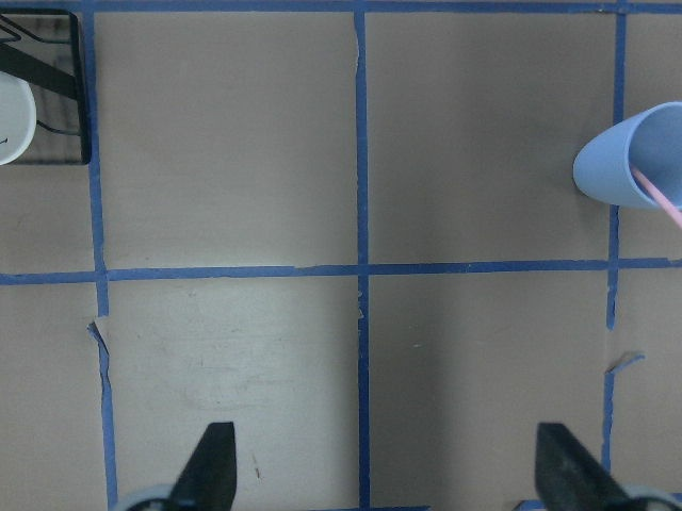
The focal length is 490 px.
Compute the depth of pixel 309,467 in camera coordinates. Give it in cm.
47.5 cm
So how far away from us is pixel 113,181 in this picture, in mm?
445 mm
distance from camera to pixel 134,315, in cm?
45.5 cm
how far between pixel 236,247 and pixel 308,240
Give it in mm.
67 mm
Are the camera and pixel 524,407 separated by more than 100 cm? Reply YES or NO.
NO
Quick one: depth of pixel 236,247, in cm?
45.5 cm
